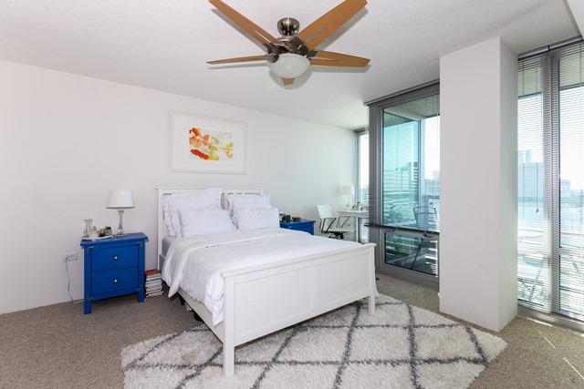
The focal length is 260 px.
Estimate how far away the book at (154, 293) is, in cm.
294.0
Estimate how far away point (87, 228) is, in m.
2.643
